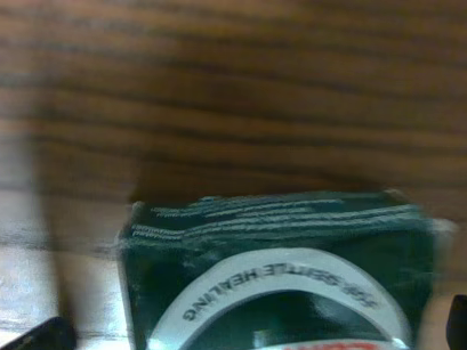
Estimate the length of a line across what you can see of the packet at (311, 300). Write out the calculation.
Actual span: about 6.6 cm
Edge pixels: (127, 300), (426, 300)
Span in the image = 426 - 127 = 299 px
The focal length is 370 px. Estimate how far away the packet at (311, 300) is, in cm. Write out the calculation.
Distance from the camera = focal length * actual span / span in the image = 370 * 6.6 / 299 = 8.2 cm
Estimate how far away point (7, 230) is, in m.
0.088
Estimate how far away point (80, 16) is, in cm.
7.6
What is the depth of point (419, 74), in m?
0.086
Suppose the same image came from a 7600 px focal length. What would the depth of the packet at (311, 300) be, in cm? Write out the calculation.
Distance from the camera = focal length * actual span / span in the image = 7600 * 6.6 / 299 = 167.8 cm
